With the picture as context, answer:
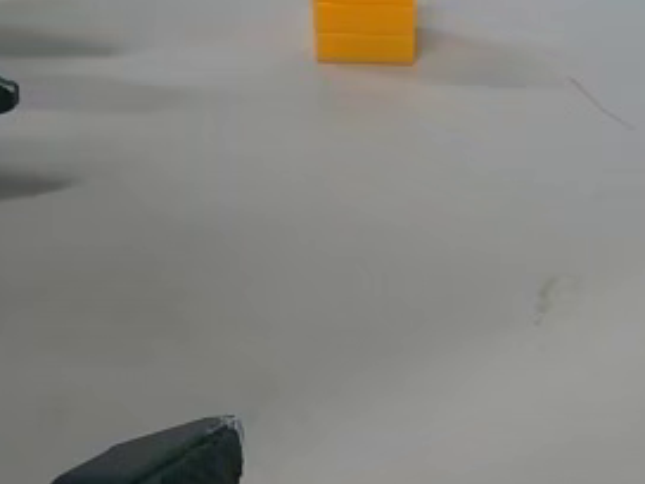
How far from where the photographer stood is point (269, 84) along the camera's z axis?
0.280 metres

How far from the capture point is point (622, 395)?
0.167 m

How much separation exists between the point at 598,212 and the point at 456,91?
2.81 inches

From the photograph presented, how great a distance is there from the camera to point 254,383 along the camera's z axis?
174 mm

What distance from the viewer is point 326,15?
0.284 metres

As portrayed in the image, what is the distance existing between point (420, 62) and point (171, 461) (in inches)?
8.81

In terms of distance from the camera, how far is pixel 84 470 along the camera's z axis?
7.9cm

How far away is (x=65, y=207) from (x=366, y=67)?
10.5cm

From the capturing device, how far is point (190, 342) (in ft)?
0.609

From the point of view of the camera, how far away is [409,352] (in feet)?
0.584

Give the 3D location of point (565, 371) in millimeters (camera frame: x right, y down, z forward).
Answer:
(46, 24, 173)

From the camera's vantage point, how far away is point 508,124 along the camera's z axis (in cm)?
25.9

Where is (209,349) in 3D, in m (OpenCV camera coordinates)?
(-0.021, 0.021, 0.183)

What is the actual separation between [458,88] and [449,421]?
0.139 metres

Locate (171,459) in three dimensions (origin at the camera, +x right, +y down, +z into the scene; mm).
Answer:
(-13, 19, 84)

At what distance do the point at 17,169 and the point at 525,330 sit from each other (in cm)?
12.9

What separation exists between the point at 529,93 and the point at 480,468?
0.150 meters

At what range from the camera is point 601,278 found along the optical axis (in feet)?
0.649
